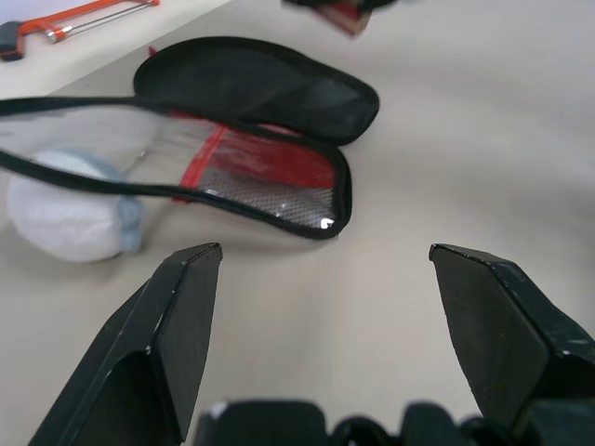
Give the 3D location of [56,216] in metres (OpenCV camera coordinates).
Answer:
(-0.128, -0.005, 0.191)

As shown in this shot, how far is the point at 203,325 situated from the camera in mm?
83

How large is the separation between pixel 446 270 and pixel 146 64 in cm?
41.7

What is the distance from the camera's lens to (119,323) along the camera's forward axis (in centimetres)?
6.2

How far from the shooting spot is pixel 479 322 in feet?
0.252

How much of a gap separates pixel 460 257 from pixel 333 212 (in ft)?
0.534

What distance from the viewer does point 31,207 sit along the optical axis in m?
0.191

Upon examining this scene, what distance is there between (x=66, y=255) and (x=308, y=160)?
17.5 cm

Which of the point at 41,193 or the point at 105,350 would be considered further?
the point at 41,193

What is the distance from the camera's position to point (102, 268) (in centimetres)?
23.1

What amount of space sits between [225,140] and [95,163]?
0.105 metres

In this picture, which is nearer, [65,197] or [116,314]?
[116,314]

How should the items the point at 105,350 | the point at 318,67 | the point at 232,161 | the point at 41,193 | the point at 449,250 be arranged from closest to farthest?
the point at 105,350, the point at 449,250, the point at 41,193, the point at 232,161, the point at 318,67

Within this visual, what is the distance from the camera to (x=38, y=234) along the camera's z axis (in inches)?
7.74

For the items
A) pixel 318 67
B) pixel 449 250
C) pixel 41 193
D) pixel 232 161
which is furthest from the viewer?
pixel 318 67

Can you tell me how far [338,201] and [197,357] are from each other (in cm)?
19.3

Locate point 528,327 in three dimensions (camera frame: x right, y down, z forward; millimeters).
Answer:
(39, 18, 62)

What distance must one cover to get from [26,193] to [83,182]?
0.122 ft

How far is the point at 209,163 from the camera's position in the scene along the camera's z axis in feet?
0.847

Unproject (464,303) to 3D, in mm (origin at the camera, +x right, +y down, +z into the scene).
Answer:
(38, 18, 84)

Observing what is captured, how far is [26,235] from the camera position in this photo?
0.659 ft

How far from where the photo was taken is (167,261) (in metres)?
0.077
